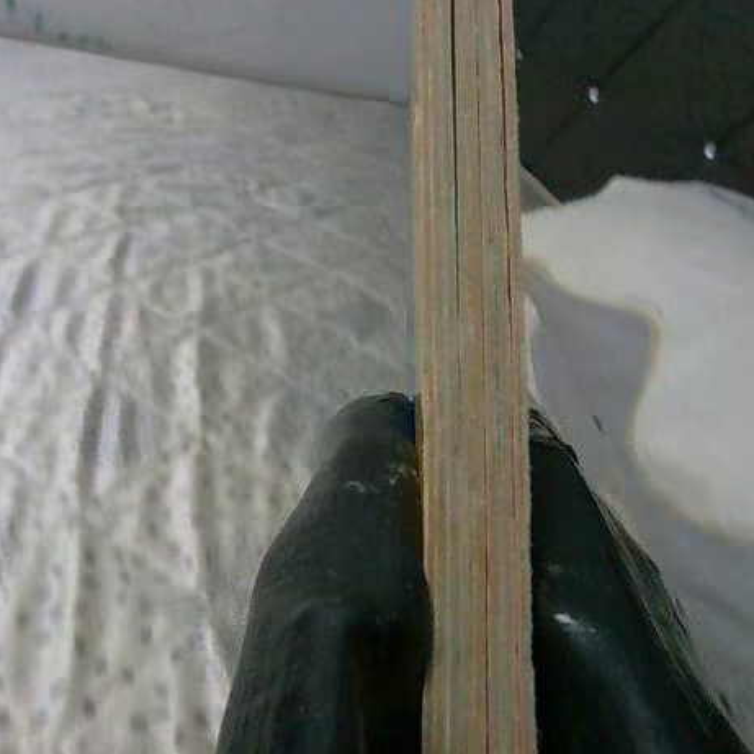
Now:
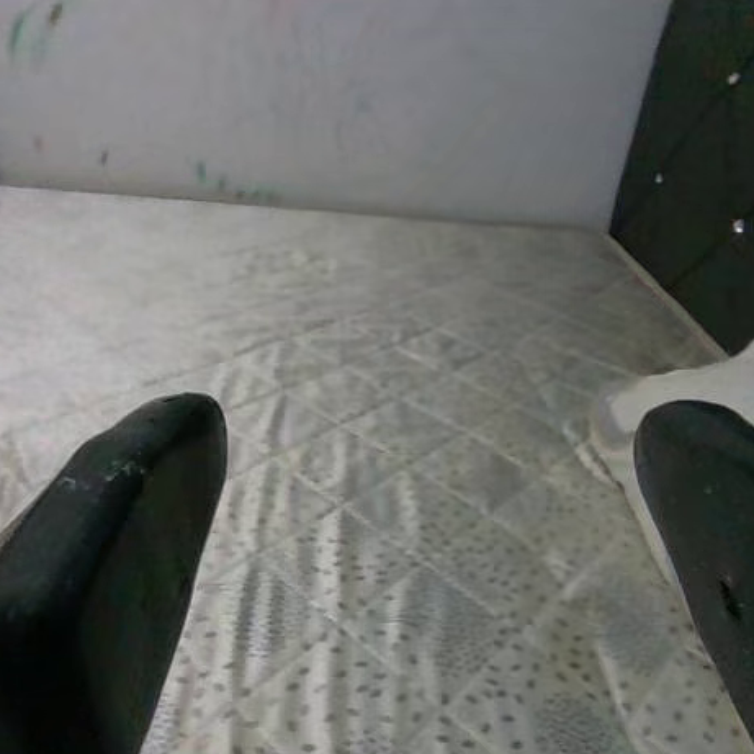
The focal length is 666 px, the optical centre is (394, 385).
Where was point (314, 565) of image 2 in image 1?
[171, 384]
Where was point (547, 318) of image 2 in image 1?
[410, 180]
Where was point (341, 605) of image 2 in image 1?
[203, 419]
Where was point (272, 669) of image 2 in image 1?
[126, 479]
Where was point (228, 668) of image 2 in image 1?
[73, 480]
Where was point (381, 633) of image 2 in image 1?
[250, 445]
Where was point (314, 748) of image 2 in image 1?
[180, 547]
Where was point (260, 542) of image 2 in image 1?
[107, 363]
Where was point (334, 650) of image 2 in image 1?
[197, 460]
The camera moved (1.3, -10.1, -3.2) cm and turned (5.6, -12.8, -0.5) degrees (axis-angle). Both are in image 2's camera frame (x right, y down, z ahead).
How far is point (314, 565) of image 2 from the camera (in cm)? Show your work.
Same point in image 1: (171, 384)
Lens distortion: small
Corrected for the turn = (171, 384) rotated by (-5.6, 12.8, 0.5) degrees = (327, 447)
Parallax in y = 447 - 565 = -118 px
Pixels from centre = 447 - 385 = 62 px
Depth = (focal length * move down - pixels from centre * move ahead) / parallax = (666 * (-10.1) - 62 * (-3.2)) / (-118) = (-6726.6 - (-198.4)) / (-118) = -6528.2 / (-118) = 55.3 cm
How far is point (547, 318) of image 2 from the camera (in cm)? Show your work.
Same point in image 1: (410, 180)
Lens distortion: small
Corrected for the turn = (410, 180) rotated by (-5.6, 12.8, 0.5) degrees = (562, 245)
Parallax in y = 245 - 318 = -73 px
Pixels from centre = 245 - 385 = -140 px
Depth = (focal length * move down - pixels from centre * move ahead) / parallax = (666 * (-10.1) - (-140) * (-3.2)) / (-73) = (-6726.6 - 448) / (-73) = -7174.6 / (-73) = 98.3 cm
